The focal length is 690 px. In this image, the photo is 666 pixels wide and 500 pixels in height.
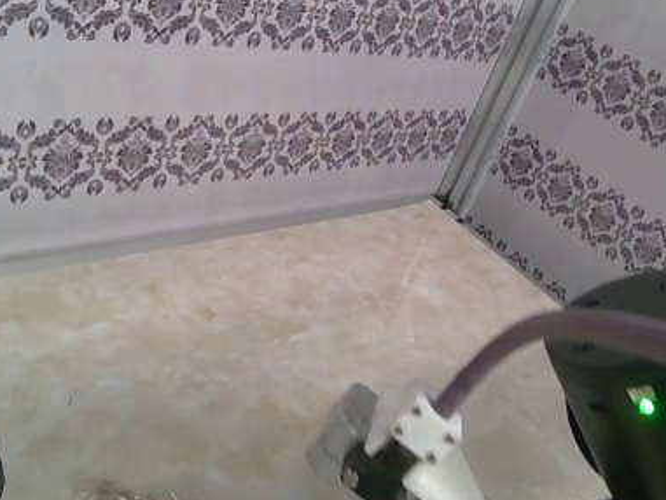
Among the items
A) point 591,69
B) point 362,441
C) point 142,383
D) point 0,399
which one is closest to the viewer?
point 362,441

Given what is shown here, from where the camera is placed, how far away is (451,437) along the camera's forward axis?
23.0 centimetres

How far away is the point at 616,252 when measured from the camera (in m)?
0.766

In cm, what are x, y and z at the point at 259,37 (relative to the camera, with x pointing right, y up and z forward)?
(-6.2, 17.9, 56.8)

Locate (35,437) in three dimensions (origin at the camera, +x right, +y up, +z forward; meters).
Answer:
(-0.173, -0.109, 0.406)

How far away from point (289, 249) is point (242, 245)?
4.7cm

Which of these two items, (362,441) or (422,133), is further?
(422,133)

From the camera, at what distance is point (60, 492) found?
1.263ft

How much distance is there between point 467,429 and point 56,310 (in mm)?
315

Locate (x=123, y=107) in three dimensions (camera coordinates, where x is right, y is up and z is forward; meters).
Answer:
(-0.163, 0.111, 0.527)

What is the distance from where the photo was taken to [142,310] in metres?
0.521

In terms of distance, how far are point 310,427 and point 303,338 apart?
0.289 feet

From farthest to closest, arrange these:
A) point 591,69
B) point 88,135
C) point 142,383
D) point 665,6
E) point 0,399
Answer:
point 591,69 → point 665,6 → point 88,135 → point 142,383 → point 0,399

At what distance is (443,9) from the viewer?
689mm

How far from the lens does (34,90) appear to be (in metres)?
0.472

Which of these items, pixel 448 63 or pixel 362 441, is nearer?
pixel 362 441

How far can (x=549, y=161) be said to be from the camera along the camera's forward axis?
80.8 cm

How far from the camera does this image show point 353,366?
1.797 ft

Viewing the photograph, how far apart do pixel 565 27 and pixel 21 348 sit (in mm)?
646

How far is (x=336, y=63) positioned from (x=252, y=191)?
149mm

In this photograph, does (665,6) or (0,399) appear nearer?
(0,399)

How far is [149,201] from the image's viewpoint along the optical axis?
60.1cm

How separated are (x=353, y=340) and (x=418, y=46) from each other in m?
0.320
